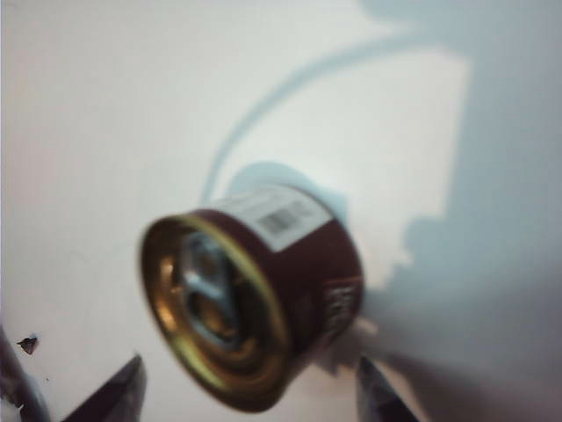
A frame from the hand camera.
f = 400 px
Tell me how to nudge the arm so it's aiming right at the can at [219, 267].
0.8 cm to the left; 2.0 cm up
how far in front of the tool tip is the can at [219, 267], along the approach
1.4 cm
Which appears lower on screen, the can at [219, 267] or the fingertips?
the fingertips
